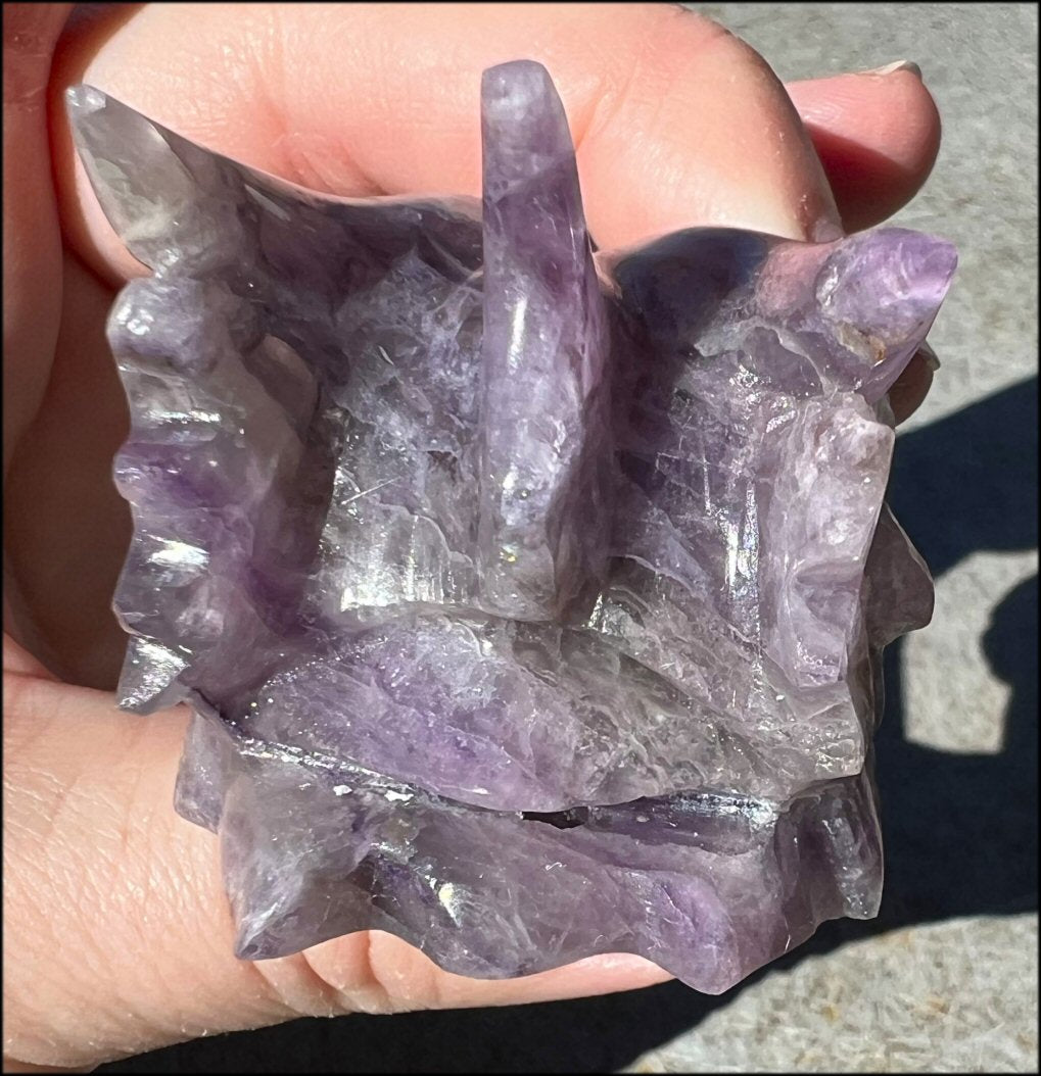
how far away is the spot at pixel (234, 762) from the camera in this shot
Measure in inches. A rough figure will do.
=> Looks like 5 inches.
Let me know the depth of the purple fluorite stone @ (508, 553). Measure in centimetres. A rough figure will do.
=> I'd estimate 12 centimetres.
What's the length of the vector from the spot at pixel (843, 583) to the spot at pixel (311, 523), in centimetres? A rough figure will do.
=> Around 4 centimetres, point to point.
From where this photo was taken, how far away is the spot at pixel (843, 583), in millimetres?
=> Depth: 125 millimetres.
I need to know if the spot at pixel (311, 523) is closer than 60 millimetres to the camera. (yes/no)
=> no
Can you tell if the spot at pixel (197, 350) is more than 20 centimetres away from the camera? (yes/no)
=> no
